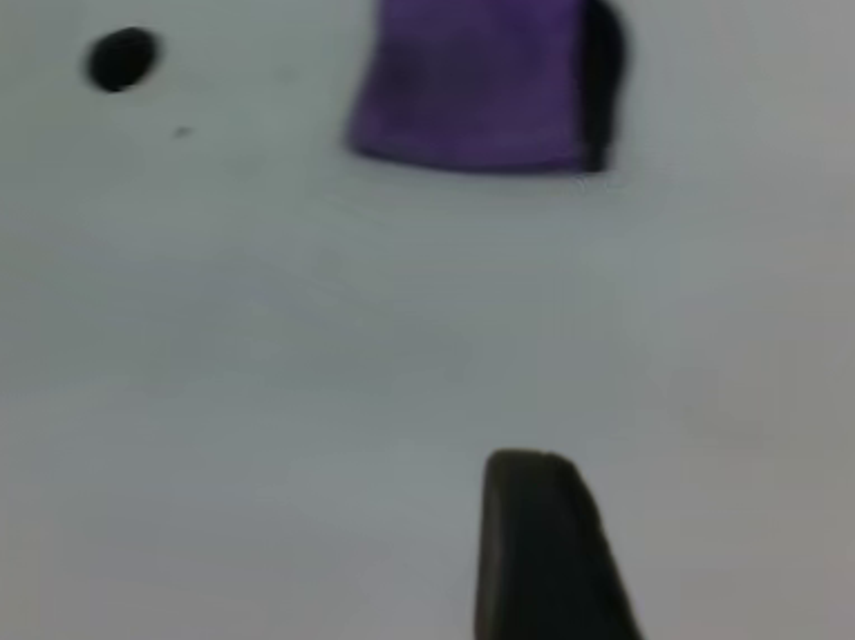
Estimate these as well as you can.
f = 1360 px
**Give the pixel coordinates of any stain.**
(x=124, y=59)

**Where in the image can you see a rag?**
(x=484, y=54)

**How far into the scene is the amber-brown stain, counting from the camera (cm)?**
not in view

